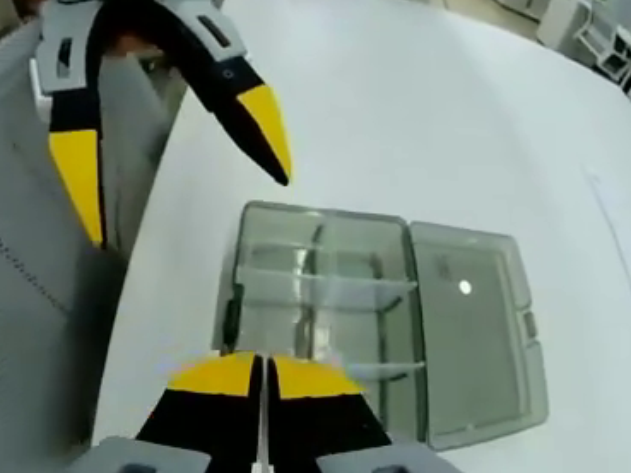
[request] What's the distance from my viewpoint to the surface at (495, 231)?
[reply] Approximately 33.2 centimetres.
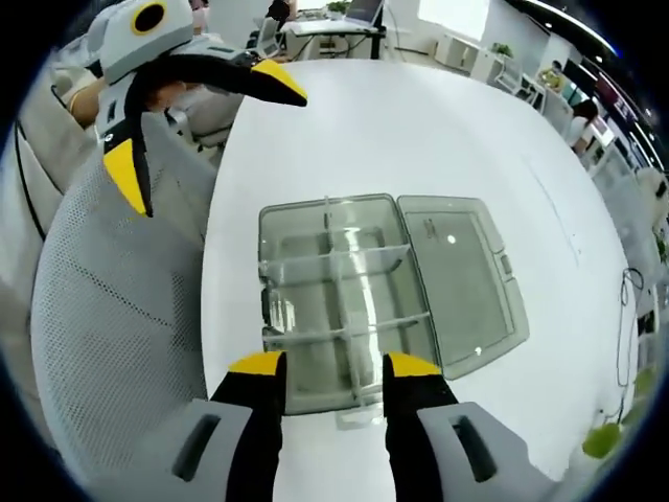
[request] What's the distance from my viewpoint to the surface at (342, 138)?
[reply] Approximately 28.6 centimetres.
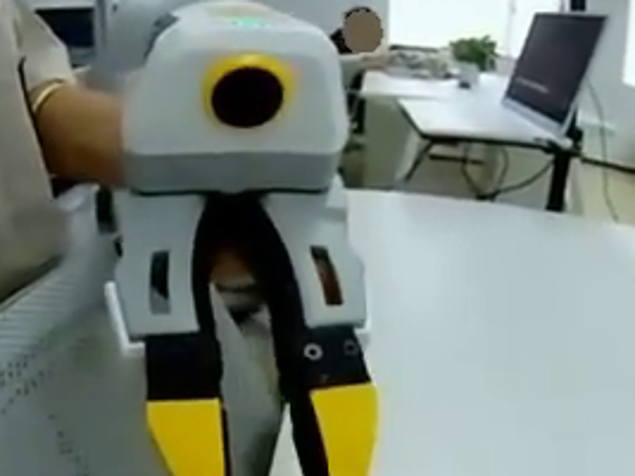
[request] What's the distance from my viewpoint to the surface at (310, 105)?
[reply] Approximately 16.2 centimetres.
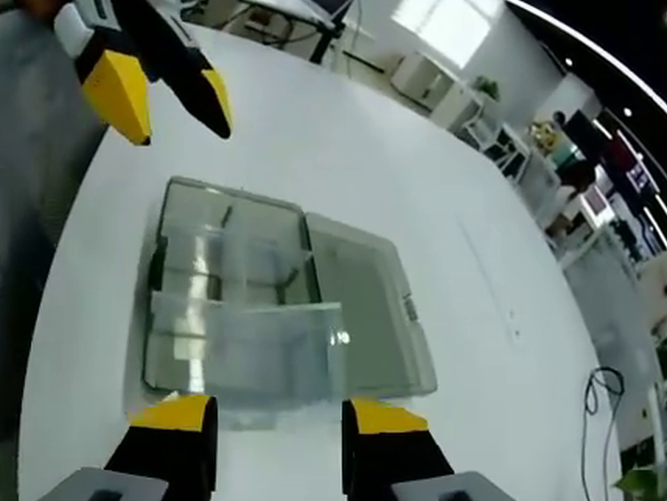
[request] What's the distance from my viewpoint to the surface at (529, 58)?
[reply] Approximately 434.7 centimetres.
